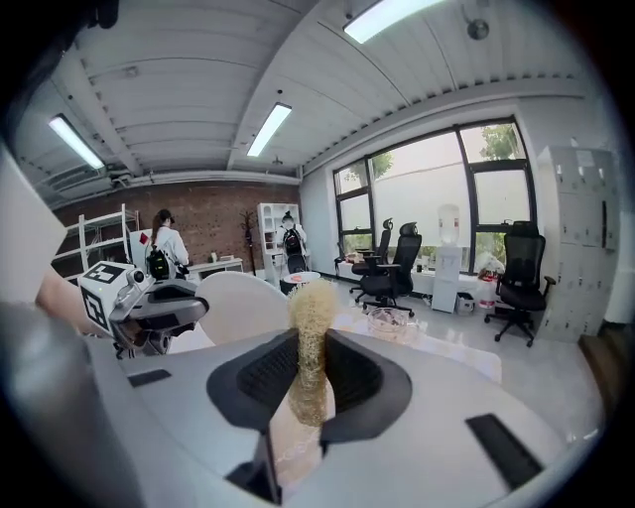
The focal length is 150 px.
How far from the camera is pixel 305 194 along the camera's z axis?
3833 mm

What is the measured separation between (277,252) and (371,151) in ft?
9.71

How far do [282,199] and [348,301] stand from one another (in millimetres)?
3025

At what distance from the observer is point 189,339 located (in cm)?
36.6

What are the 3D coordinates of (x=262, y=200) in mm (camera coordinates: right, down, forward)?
(-1260, -1405, 3489)

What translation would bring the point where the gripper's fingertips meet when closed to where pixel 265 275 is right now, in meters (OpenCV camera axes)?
(-1.204, 0.400, 3.583)

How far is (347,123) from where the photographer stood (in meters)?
1.96

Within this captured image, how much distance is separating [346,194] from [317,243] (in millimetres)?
1345

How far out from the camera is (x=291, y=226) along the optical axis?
8.288ft

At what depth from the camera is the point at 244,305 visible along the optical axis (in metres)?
0.15

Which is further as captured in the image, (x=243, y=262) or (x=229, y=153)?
(x=243, y=262)

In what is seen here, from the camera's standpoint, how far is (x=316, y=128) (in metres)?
2.09

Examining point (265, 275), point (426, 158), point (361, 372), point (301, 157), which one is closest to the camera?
point (361, 372)

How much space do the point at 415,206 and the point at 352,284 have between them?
1.81m

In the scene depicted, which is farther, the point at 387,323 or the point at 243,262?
the point at 243,262

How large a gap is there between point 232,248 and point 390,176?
352.5cm

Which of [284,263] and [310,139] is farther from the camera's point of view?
[284,263]

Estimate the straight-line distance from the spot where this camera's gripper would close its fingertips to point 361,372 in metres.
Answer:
0.05

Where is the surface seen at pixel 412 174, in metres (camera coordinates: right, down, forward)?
(1.582, -1.334, 1.962)

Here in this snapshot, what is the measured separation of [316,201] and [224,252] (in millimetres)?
2437

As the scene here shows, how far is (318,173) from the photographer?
3.30 metres

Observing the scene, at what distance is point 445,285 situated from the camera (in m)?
1.40

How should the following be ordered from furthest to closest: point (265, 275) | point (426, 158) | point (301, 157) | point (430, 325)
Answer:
point (265, 275) > point (301, 157) > point (426, 158) > point (430, 325)

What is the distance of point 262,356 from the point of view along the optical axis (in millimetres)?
68

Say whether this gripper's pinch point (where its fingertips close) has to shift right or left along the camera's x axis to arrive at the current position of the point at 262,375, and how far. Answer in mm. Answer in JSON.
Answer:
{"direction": "left", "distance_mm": 20}

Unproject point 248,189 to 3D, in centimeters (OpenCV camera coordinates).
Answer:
(-155.3, -164.7, 326.2)

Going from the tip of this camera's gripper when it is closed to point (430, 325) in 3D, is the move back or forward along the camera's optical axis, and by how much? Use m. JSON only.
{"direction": "forward", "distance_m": 1.192}
